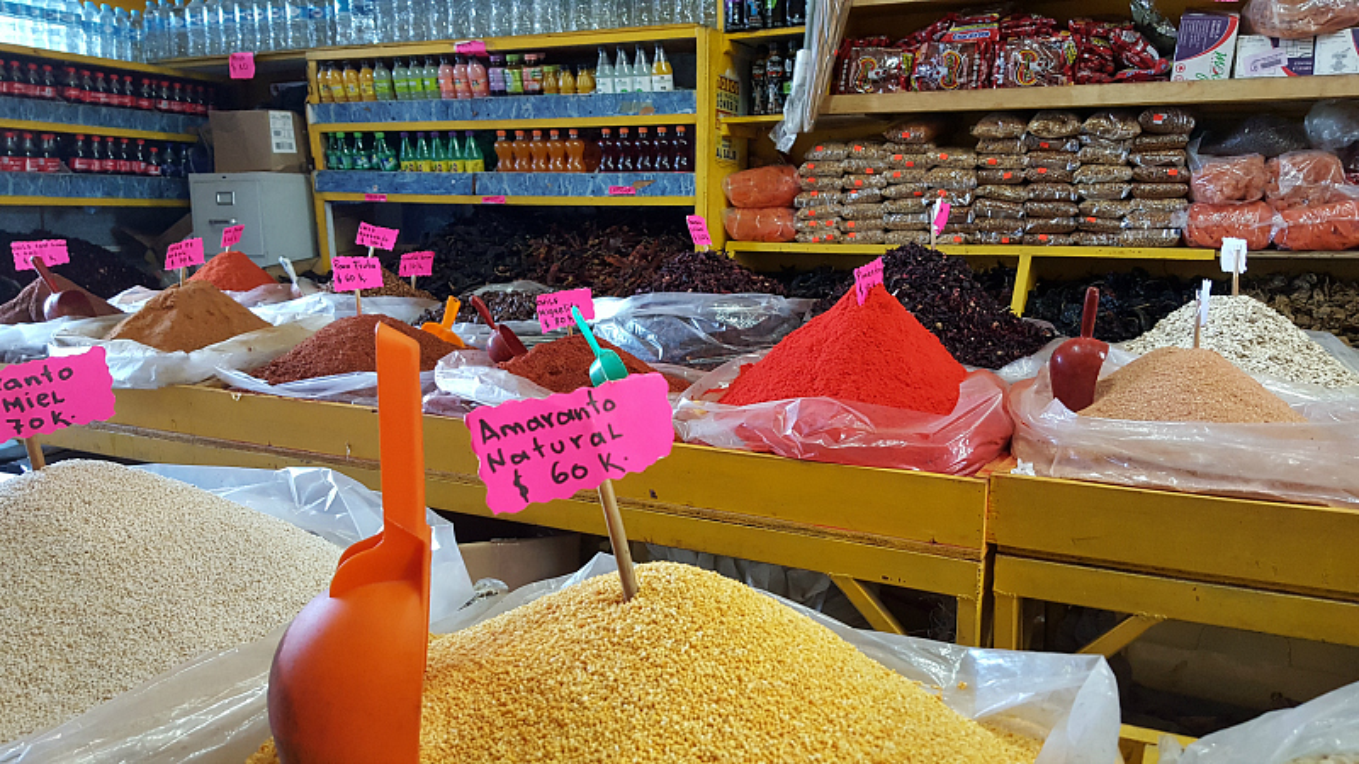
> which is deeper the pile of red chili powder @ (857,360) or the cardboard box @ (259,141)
The cardboard box, I'd say.
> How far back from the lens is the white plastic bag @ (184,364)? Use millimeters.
Maybe 2490 millimeters.
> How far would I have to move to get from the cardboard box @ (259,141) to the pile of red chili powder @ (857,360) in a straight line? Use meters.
Roughly 3.650 meters.
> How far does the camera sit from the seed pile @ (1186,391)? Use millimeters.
It's about 1800 millimeters away.
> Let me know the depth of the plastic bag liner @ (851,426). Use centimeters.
Roughly 183.2 centimeters.
